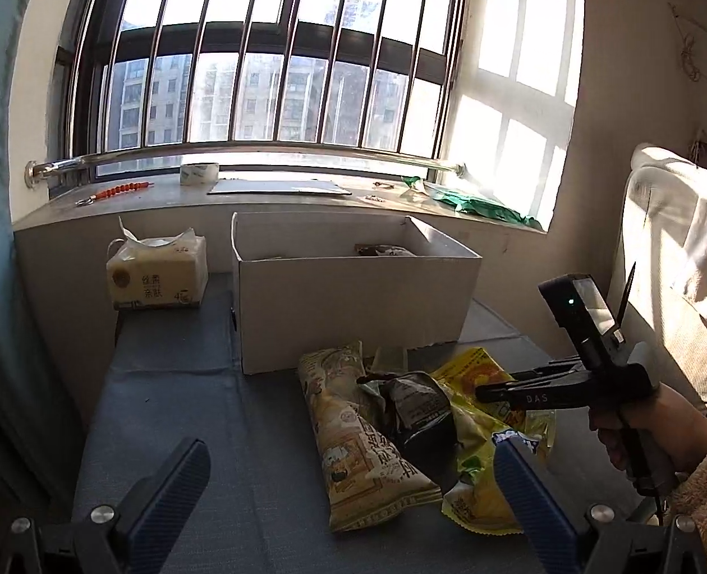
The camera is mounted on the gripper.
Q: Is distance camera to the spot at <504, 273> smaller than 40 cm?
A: No
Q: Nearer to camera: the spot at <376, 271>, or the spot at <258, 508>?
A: The spot at <258, 508>
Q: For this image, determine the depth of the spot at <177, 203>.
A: 51.6 cm
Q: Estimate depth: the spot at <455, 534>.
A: 19.1 cm
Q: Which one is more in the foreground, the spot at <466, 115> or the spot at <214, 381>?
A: The spot at <214, 381>
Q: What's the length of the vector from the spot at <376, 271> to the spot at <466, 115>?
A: 99.1 cm
